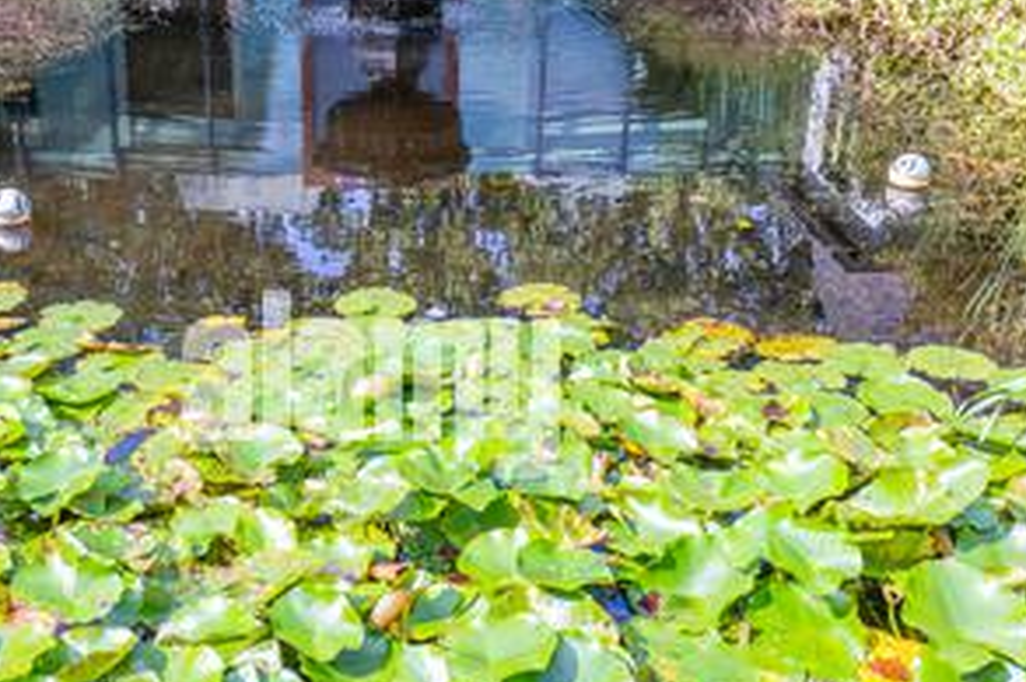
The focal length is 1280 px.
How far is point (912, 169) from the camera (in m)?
4.254
